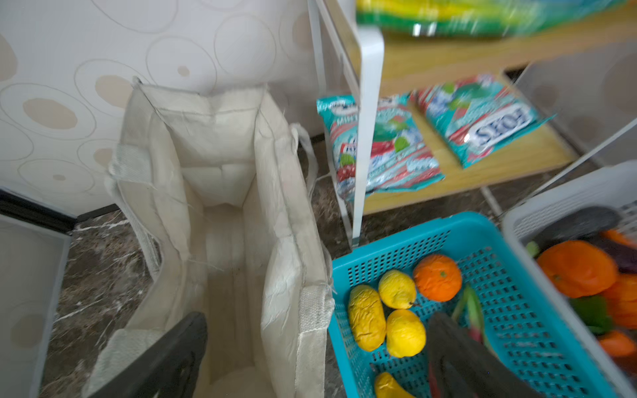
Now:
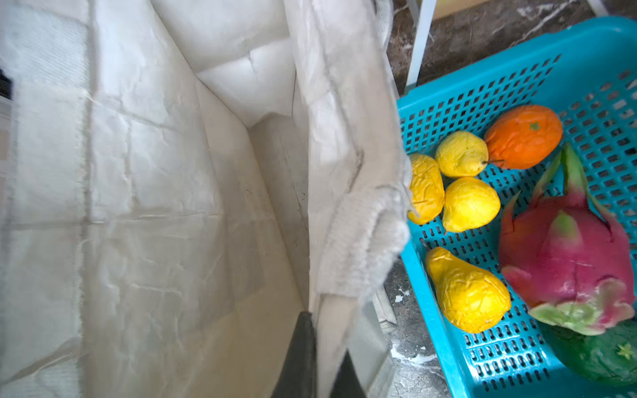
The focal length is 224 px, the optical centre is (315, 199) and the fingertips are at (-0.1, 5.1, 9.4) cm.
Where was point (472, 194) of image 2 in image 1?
[405, 328]
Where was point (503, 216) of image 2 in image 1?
[430, 346]
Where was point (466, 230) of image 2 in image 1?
[404, 357]
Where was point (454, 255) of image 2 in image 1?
[397, 380]
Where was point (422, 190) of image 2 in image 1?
[367, 323]
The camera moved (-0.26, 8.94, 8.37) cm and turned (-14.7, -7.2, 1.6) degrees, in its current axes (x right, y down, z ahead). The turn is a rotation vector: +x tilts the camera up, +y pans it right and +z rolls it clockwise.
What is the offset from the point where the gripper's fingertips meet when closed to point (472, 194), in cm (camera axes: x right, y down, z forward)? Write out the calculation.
Same point in image 1: (405, 328)
Lens distortion: small, but non-square pixels can throw off triangulation
Depth by eye ≈ 24.7 cm
Right of the camera = (x − centre x) × depth / focal length = (472 − 315) × 24.7 / 224 = 17.3 cm
Down from the camera = (y − centre y) × depth / focal length = (194 − 199) × 24.7 / 224 = -0.6 cm
Offset = (right, down, depth) − fingertips = (17.3, -0.6, 24.7) − (-0.1, 5.1, 9.4) = (17.4, -5.7, 15.3) cm
Is that point where the fingertips would close? no
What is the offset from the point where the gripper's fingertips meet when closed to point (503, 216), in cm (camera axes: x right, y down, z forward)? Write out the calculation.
Same point in image 1: (430, 346)
Lens distortion: small, but non-square pixels can throw off triangulation
Depth by eye ≈ 25.4 cm
Right of the camera ≈ 21.4 cm
Down from the camera ≈ 1.8 cm
Offset = (right, down, depth) − fingertips = (21.4, 1.8, 25.4) − (-0.1, 5.1, 9.4) = (21.5, -3.3, 16.0) cm
Is that point where the fingertips would close? no
